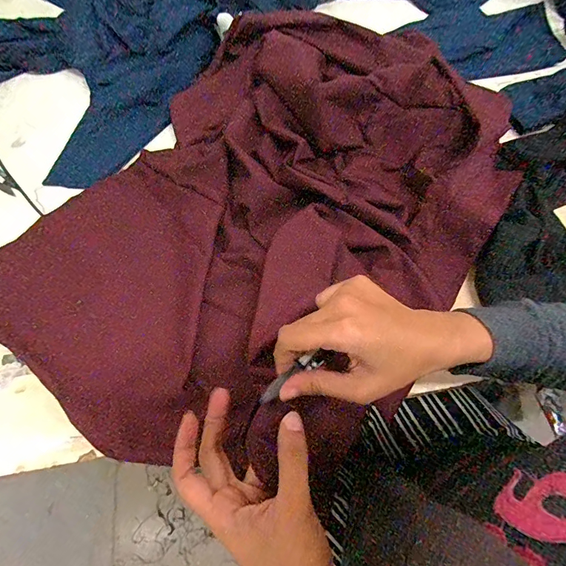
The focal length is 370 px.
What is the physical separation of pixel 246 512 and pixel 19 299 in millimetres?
364

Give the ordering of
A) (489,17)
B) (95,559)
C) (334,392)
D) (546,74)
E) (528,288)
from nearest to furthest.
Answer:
1. (334,392)
2. (528,288)
3. (546,74)
4. (489,17)
5. (95,559)

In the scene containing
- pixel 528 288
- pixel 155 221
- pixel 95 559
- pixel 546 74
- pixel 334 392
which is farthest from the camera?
pixel 95 559

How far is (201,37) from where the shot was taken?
0.642 m

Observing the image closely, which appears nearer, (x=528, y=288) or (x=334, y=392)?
(x=334, y=392)

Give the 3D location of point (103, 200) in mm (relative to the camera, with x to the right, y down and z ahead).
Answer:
(-247, -113, 506)

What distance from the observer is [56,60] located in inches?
25.93

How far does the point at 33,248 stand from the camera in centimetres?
47.3

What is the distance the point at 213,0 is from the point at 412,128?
0.440 meters

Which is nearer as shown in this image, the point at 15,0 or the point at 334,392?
the point at 334,392

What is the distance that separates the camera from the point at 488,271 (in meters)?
0.443

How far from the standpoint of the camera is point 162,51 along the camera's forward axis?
645 mm

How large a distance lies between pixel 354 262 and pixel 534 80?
473mm

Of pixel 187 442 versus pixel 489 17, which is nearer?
pixel 187 442

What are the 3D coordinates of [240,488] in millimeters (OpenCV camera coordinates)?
(-31, 151, 271)

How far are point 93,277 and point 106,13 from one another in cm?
55.2

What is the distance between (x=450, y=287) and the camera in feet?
1.443

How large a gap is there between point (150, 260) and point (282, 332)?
25.8 centimetres

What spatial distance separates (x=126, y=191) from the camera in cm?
50.9

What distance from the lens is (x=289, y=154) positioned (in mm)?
498

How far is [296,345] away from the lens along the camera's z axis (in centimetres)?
26.0

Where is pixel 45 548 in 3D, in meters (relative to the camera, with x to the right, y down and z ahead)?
(-0.492, 0.549, 0.758)

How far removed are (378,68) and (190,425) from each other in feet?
1.783
